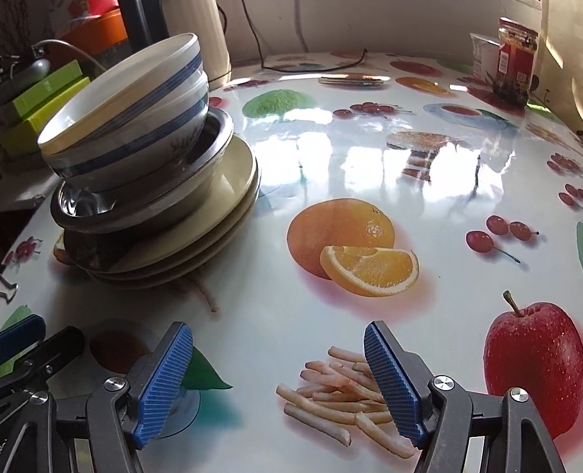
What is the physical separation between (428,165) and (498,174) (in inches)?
2.70

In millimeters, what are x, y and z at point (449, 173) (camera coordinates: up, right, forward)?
(51, 125, 198)

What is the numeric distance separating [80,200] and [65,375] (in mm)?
113

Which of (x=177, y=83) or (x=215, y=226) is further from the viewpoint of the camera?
(x=215, y=226)

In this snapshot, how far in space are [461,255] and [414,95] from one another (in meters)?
0.255

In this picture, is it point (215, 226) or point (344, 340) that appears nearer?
point (344, 340)

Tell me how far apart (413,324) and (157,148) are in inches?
5.91

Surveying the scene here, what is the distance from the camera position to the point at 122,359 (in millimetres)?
127

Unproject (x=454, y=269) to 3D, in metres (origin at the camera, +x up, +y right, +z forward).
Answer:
(-0.018, 0.093, 0.142)

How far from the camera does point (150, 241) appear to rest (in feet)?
0.459

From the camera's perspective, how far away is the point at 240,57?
1.790 ft

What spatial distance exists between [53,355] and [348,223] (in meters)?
0.190

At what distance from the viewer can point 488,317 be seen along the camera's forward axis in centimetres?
12.0

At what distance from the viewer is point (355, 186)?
0.196 meters

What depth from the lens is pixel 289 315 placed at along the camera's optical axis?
137mm

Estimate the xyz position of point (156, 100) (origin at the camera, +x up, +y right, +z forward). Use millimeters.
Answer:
(61, -59, 106)

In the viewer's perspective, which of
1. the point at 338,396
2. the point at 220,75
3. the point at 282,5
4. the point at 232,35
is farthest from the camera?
the point at 232,35

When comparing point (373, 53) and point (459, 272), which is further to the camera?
point (373, 53)

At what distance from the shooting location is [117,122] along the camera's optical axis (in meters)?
0.099

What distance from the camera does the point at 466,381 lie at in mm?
101

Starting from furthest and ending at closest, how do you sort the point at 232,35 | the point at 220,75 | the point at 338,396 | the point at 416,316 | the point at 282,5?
the point at 232,35 > the point at 282,5 > the point at 220,75 > the point at 416,316 > the point at 338,396

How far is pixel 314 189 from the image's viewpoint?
0.199 m

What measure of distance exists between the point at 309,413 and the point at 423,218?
5.22 inches
